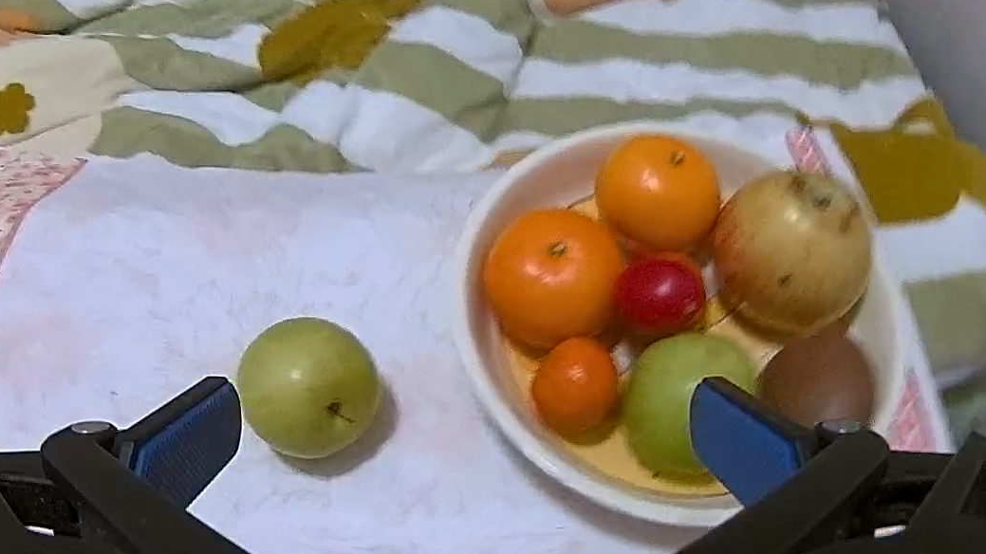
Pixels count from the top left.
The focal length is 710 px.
If this photo were flipped top-to-bottom, on which side of centre would the loose green apple be: right or left?
(A) right (B) left
Answer:
B
If I flick the white cloth at x=223, y=258 sideways toward whichever left-or-right border of the image is closest, does it go right or left?
(A) right (B) left
Answer:
B
If you pull the loose green apple toward the centre of the photo, on which side of it are you, right or left?
(A) right (B) left
Answer:
A
